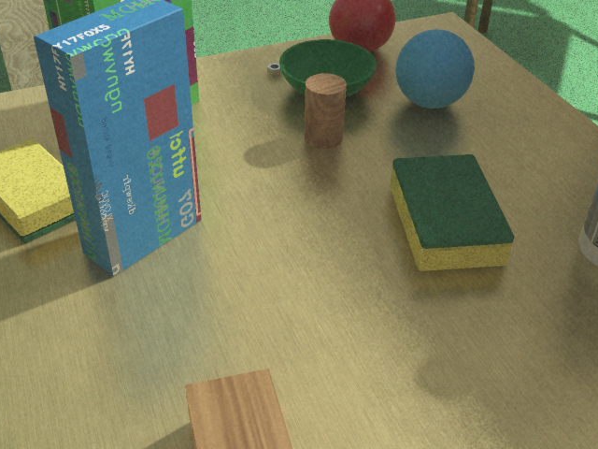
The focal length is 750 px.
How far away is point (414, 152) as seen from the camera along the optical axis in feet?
2.162

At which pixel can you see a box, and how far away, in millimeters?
(123, 127), 478 millimeters

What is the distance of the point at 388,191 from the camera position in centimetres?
61.7

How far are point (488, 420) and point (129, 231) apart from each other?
0.880 ft

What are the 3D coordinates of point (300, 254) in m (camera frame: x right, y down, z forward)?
(0.001, 0.022, 0.558)

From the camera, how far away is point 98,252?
53.2 cm

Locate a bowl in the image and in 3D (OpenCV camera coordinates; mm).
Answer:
(328,61), at (30, -164, 759)

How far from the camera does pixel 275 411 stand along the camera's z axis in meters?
0.411

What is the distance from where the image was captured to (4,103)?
710 mm

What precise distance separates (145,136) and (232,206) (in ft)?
0.399

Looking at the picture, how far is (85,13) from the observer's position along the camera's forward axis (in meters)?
0.580

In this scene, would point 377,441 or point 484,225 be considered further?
point 484,225

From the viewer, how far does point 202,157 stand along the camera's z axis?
2.128ft

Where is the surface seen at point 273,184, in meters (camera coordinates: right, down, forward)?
(-0.021, -0.033, 0.621)

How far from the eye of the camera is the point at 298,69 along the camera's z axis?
747 millimetres

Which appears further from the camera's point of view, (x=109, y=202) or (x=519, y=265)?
(x=519, y=265)

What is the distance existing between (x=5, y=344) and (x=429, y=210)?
30.7 centimetres

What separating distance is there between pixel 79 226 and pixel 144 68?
0.132 metres

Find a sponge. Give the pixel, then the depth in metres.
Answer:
(449, 213), 0.552 metres

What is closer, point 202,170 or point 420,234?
point 420,234
